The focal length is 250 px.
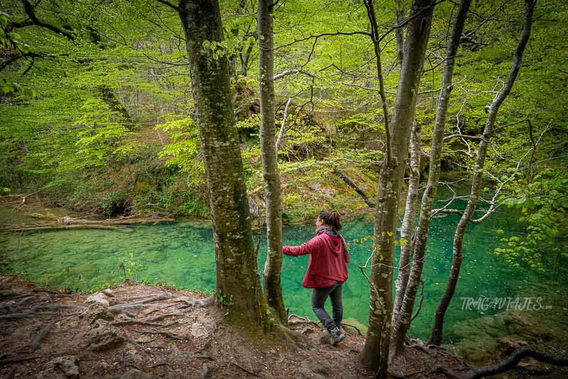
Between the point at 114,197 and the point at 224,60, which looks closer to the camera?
the point at 224,60

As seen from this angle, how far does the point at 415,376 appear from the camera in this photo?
3563 millimetres

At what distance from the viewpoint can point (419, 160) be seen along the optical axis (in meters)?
4.07

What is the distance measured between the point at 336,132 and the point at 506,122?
25.1 feet

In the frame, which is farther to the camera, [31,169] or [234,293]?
[31,169]

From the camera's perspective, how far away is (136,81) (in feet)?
35.3

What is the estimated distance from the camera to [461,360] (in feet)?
13.7

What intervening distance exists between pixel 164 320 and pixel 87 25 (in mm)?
10293

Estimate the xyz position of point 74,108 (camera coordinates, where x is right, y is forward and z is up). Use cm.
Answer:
(-924, 1111, 356)

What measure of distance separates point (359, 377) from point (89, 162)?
15937 mm

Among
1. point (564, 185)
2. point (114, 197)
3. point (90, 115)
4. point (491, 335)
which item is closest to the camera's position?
point (564, 185)

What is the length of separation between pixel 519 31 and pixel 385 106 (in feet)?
20.7

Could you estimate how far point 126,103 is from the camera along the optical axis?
2398 centimetres

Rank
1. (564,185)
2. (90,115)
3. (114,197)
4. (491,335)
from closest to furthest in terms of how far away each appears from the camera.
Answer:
(564,185) → (491,335) → (90,115) → (114,197)

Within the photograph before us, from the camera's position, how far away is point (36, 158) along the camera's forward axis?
612 inches

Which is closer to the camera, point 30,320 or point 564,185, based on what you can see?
point 564,185

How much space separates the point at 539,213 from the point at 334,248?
92.3 inches

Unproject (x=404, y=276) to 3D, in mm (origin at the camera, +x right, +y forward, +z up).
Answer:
(2015, 4228, -1467)

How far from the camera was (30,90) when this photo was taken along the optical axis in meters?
2.52

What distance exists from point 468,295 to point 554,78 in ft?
18.1

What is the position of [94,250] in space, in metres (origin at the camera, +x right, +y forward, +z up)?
(-6.75, 8.92, -2.16)

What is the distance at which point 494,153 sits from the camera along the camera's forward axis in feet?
18.3

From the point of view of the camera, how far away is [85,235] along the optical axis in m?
10.4
